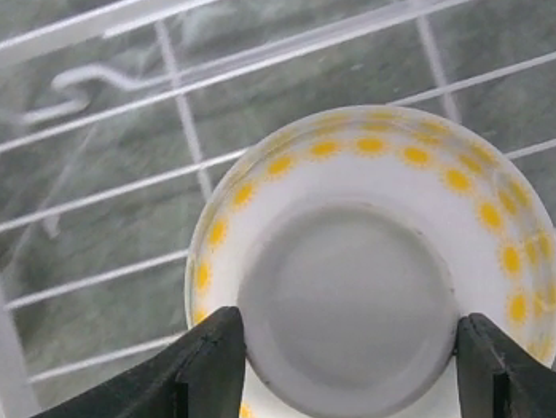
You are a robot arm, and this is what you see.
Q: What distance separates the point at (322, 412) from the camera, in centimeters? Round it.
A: 14 centimeters
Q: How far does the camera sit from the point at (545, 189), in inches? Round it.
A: 9 inches
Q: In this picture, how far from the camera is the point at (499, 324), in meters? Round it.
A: 0.15 meters
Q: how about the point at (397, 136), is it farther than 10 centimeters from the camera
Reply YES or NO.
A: YES
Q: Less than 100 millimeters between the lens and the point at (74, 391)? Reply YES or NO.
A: NO
